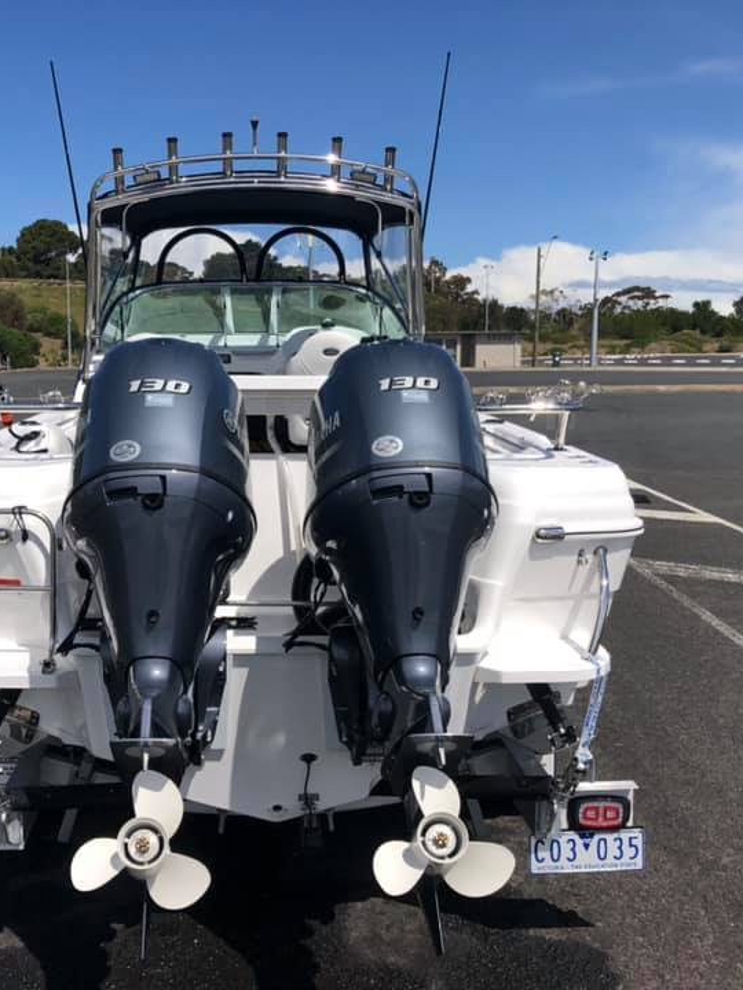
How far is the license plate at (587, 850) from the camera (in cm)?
317.0
